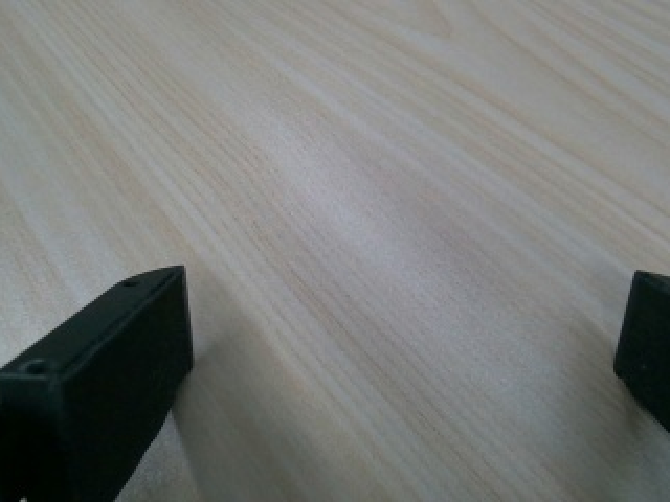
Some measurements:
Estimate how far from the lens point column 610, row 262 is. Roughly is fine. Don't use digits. Eleven centimetres.
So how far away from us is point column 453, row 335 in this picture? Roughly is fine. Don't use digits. Ten centimetres.
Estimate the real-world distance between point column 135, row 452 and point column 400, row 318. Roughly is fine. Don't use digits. Six centimetres.
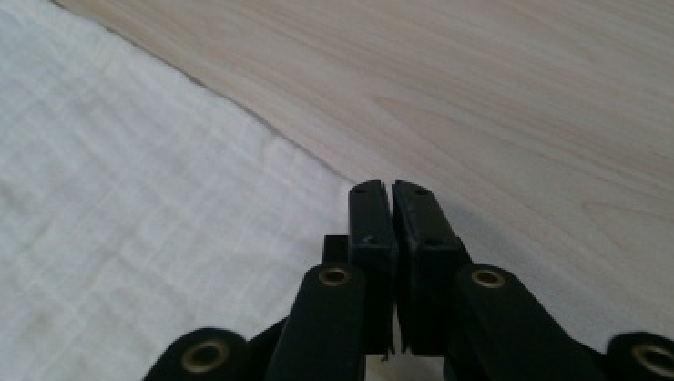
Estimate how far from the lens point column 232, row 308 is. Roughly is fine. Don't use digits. Twelve centimetres.
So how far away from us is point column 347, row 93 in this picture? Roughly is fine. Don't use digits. Fourteen centimetres.
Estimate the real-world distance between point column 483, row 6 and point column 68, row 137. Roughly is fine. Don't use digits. Seventeen centimetres.
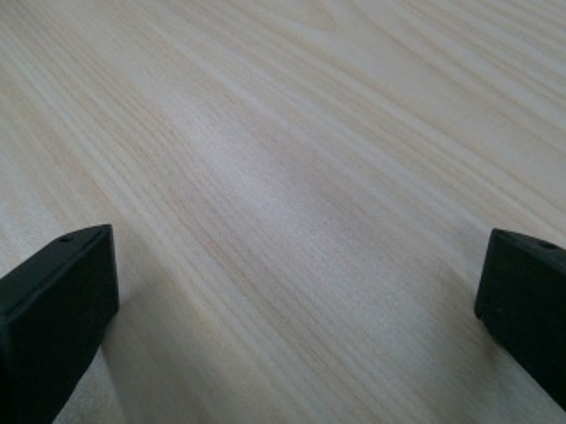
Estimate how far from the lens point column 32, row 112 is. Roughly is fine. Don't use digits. Twelve centimetres.
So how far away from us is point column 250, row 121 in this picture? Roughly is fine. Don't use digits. Thirteen centimetres.
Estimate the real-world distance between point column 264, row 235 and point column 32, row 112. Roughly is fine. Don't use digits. Nine centimetres.
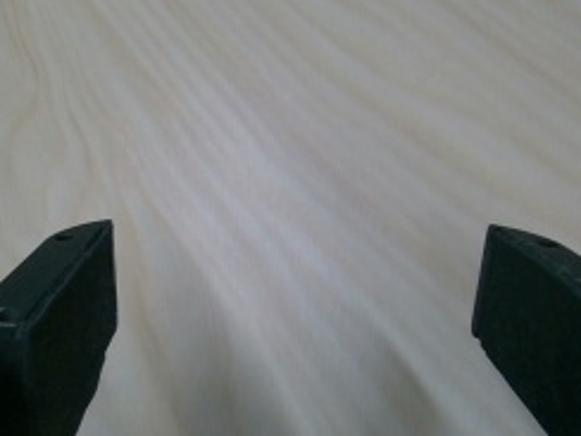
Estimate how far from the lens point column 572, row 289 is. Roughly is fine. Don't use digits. Eight centimetres.
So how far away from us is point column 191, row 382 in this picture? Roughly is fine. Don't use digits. Twelve centimetres.
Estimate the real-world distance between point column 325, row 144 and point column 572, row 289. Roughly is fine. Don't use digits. Ten centimetres.
